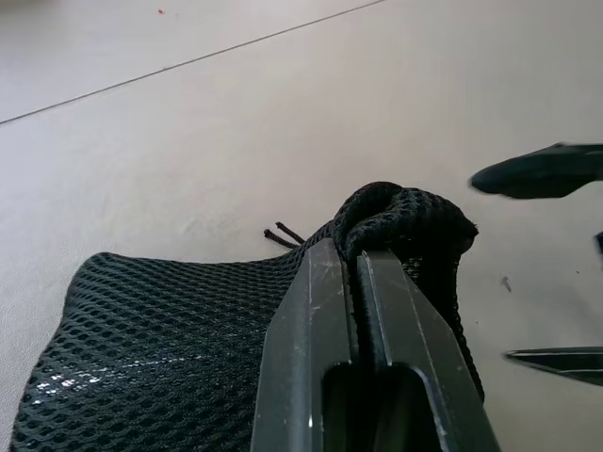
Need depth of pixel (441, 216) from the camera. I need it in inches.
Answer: 3.7 in.
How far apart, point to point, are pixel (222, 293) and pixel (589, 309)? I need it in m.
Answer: 0.210 m.
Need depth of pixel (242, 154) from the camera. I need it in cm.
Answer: 19.4 cm.
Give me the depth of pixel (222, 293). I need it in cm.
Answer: 12.5 cm.
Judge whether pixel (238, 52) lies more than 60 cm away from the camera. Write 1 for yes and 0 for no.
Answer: 0
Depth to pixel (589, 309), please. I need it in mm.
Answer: 209 mm.
